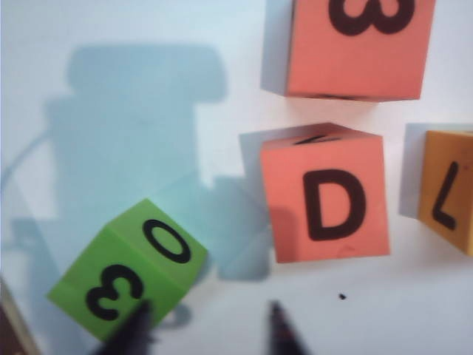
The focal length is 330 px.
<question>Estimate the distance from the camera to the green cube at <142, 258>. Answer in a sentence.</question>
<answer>The green cube at <142, 258> lies at roughly 156 millimeters from the camera.</answer>
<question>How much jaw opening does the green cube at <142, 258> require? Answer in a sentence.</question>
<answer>The span of the green cube at <142, 258> from edge to edge is 49 millimeters.</answer>
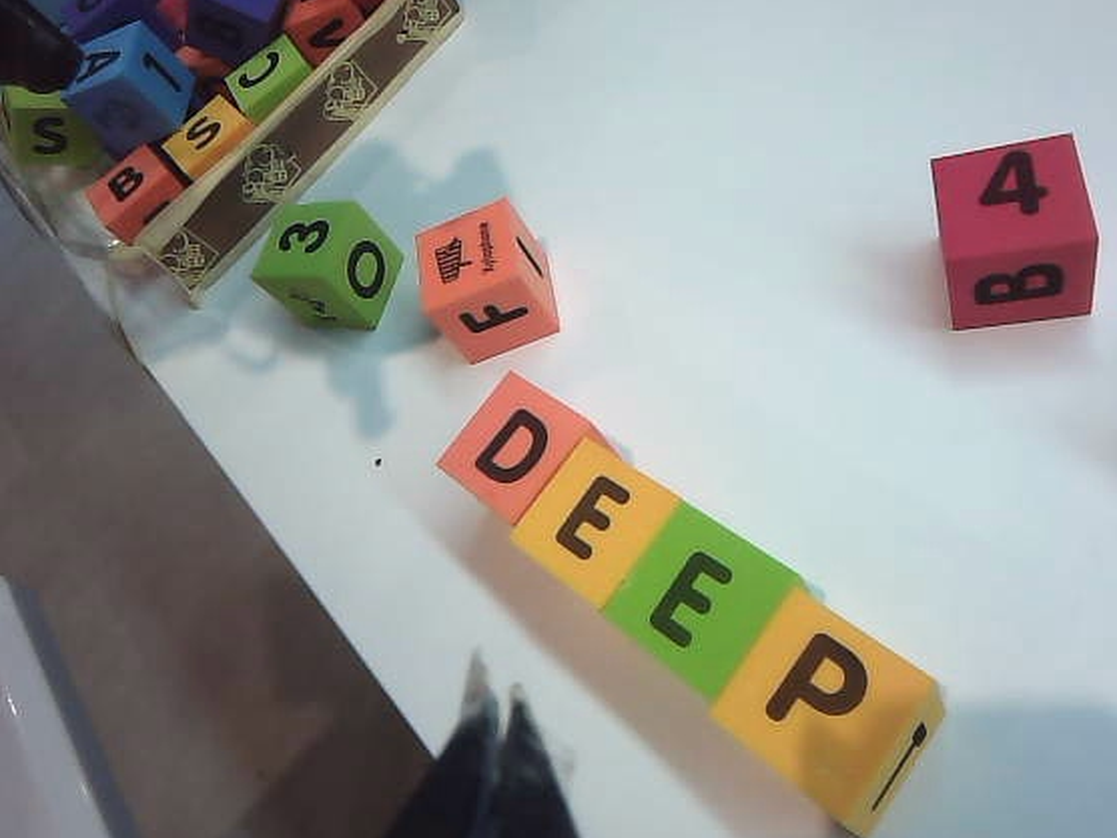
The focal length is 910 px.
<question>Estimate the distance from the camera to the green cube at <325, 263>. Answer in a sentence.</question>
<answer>The green cube at <325, 263> lies at roughly 469 millimeters from the camera.</answer>
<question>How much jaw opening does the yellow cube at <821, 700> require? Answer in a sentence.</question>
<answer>The span of the yellow cube at <821, 700> from edge to edge is 59 millimeters.</answer>
